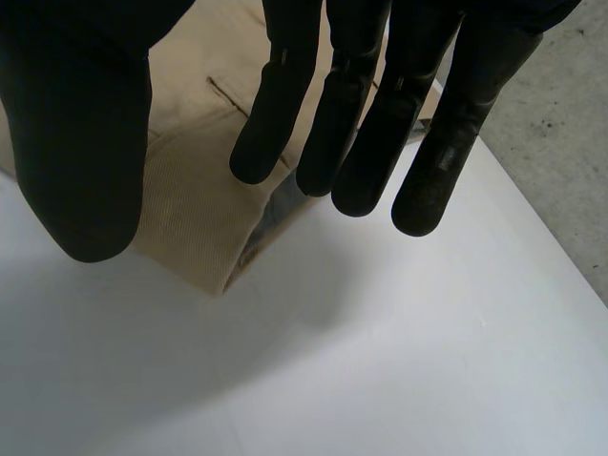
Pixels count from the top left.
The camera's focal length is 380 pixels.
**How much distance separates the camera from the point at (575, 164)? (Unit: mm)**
488mm, roughly.

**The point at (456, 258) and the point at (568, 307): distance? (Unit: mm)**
Close to 195mm.

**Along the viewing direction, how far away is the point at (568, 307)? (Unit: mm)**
Roughly 358mm.

